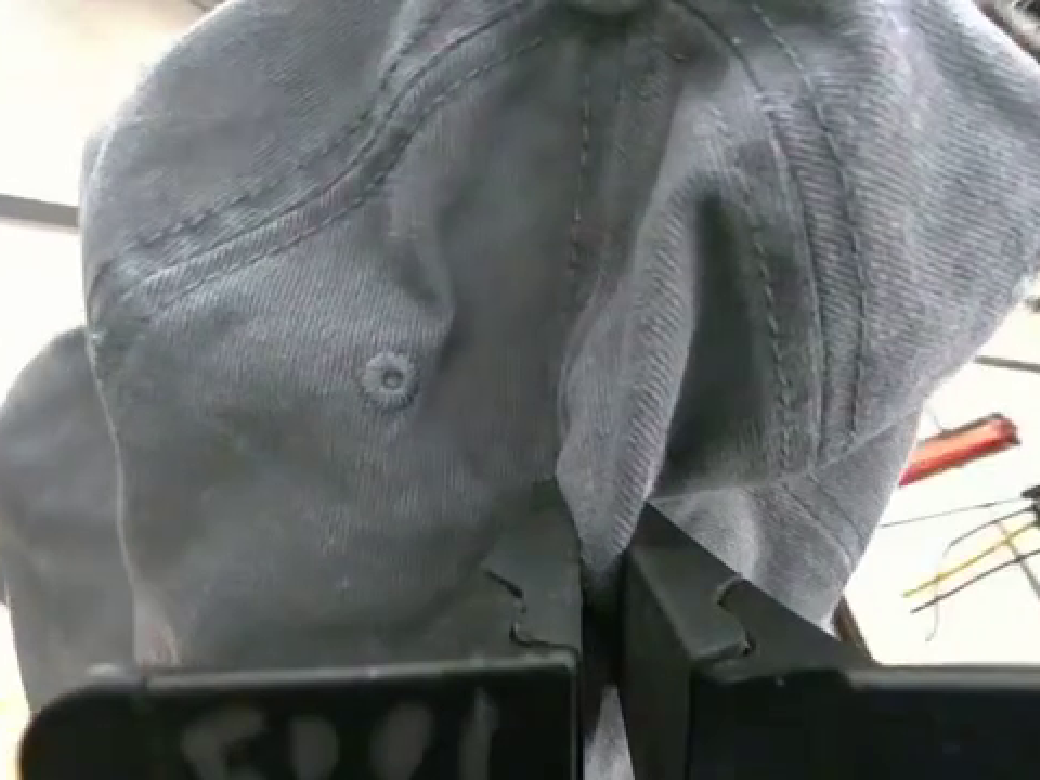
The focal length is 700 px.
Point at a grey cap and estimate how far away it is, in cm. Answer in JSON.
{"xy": [601, 245], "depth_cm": 10.0}
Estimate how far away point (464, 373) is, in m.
0.105
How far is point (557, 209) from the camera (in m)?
0.102
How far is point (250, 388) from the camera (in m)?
0.099
